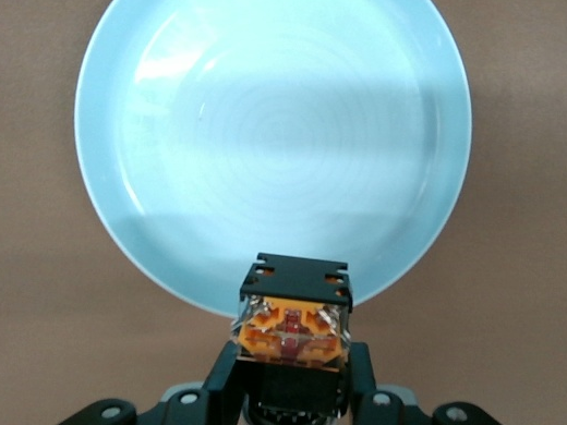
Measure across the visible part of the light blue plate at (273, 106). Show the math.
Physical size ≈ 18.4 cm
Opposite edges: (76, 135), (469, 135)
Size in pixels = 469 - 76 = 393 px
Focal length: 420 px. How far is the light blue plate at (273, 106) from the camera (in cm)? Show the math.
Distance = focal length · physical size / size in pixels = 420 · 18.4 / 393 = 19.7 cm
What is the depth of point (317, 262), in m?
0.150
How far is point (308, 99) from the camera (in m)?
0.205
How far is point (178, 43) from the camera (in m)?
0.187
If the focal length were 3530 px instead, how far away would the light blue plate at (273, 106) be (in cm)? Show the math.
Distance = focal length · physical size / size in pixels = 3530 · 18.4 / 393 = 165.3 cm
